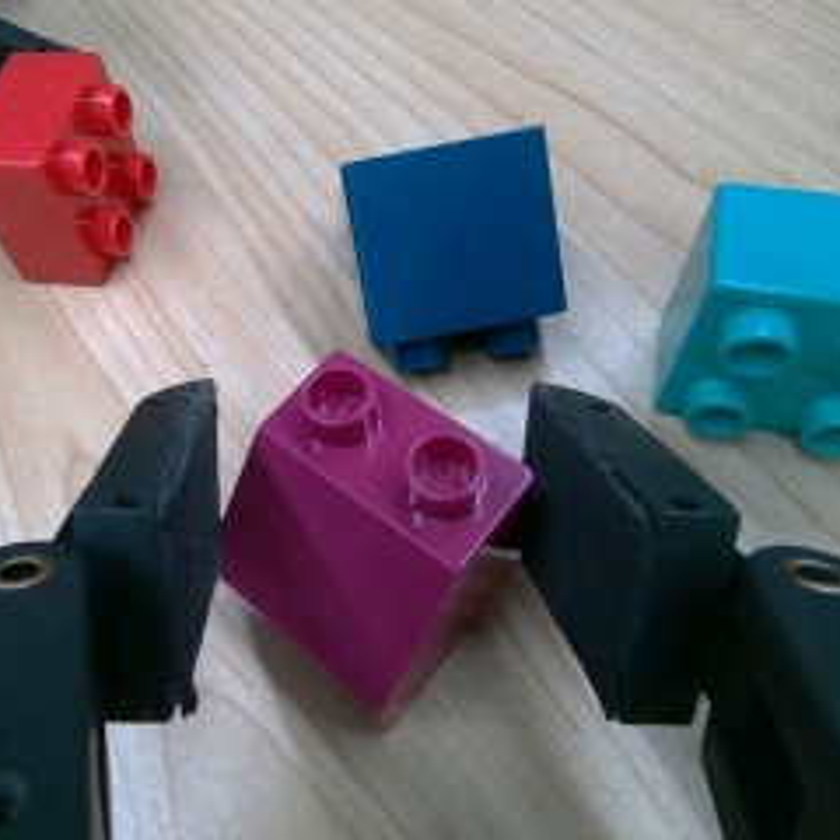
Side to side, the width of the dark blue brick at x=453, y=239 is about 3.1 cm.
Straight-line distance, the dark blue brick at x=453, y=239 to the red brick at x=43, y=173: 7.0 cm.
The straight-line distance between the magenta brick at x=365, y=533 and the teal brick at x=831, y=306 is 6.6 cm.
